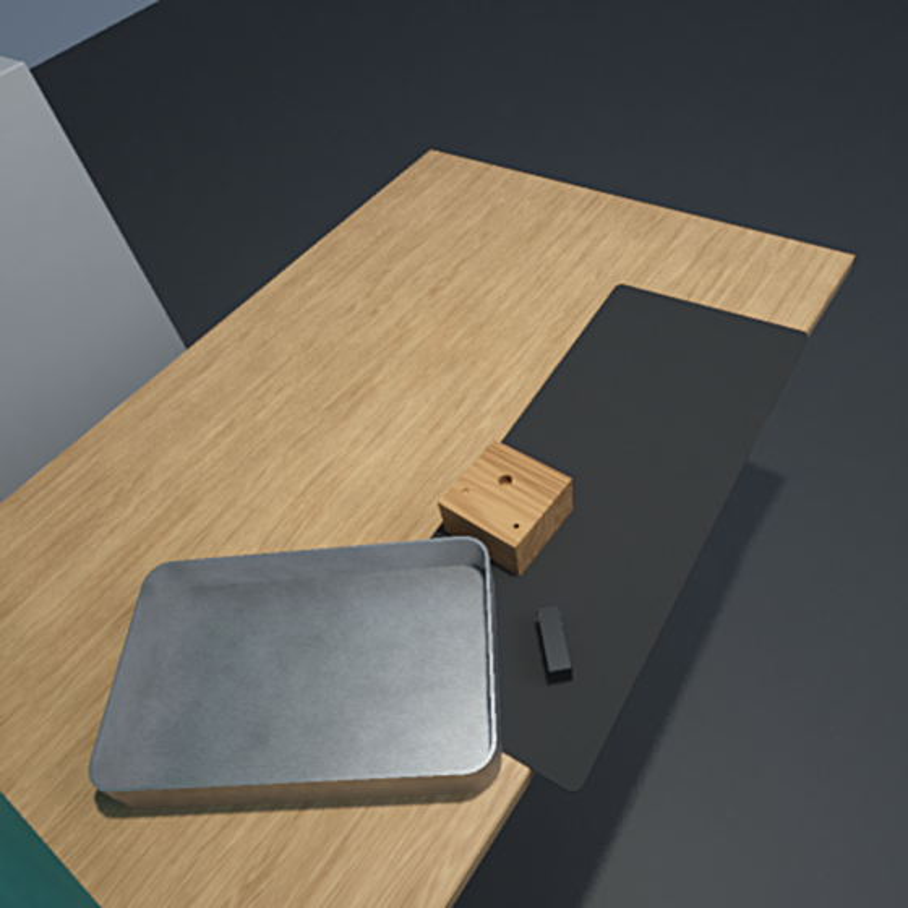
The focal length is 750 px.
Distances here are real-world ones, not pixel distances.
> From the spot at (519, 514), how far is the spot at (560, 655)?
15.1 cm
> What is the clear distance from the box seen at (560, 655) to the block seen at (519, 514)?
5.7 cm
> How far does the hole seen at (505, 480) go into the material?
1.4 cm
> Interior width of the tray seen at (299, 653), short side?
23.2 cm
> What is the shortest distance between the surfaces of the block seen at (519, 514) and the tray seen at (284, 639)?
1.3 cm
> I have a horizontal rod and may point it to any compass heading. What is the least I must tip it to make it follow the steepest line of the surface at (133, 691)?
89 degrees
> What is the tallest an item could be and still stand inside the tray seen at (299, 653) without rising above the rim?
5.2 cm
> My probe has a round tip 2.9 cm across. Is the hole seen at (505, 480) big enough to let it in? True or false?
false
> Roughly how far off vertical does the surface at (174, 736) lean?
90 degrees
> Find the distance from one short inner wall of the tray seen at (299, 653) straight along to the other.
36.8 cm
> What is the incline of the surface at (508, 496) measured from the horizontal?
0 degrees
